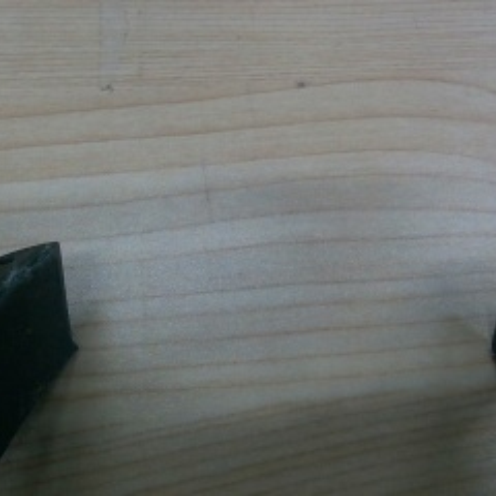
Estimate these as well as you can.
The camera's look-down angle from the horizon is 65 degrees.
